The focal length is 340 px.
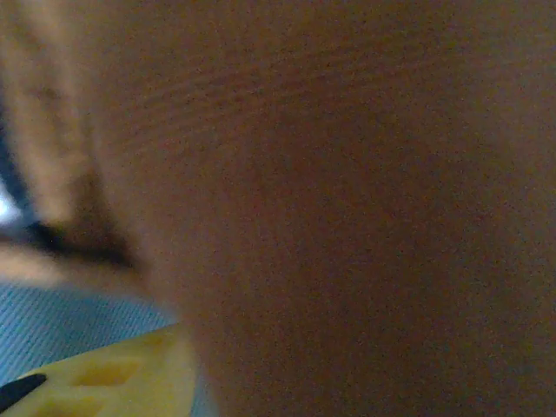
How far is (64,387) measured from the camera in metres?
0.06

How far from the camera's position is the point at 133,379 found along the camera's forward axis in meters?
0.06
